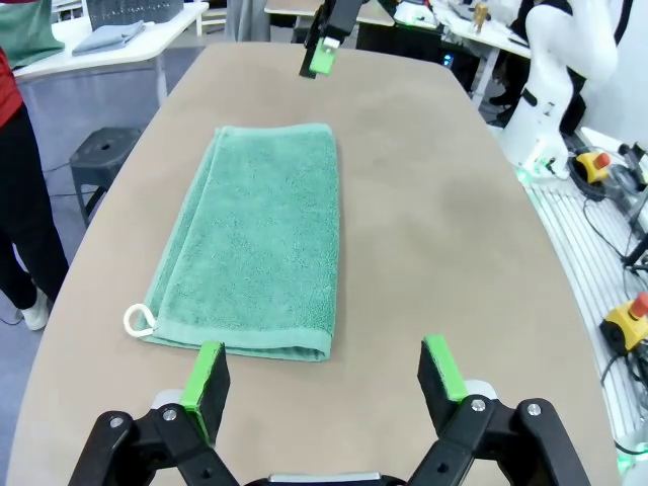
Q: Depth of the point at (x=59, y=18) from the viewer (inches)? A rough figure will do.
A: 95 in, roughly.
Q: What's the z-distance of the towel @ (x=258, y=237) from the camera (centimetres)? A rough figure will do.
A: 39 cm, roughly.
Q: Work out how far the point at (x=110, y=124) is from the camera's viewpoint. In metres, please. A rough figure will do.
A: Approximately 2.02 m.
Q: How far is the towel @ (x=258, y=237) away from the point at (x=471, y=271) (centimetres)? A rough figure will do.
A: It's about 24 cm.
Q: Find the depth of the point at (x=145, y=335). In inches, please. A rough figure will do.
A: Estimated at 12 in.
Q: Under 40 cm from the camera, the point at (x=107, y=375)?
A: Yep.
